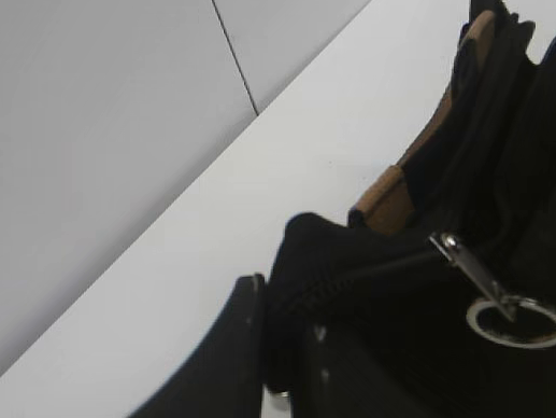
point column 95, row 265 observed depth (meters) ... 0.516
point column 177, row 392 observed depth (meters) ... 0.076
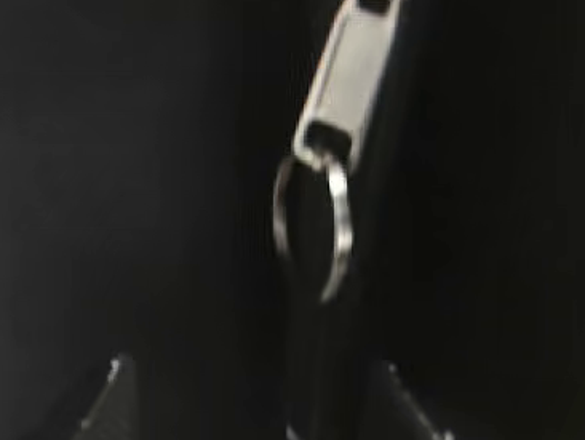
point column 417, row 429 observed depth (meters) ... 0.095
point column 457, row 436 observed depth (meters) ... 0.094
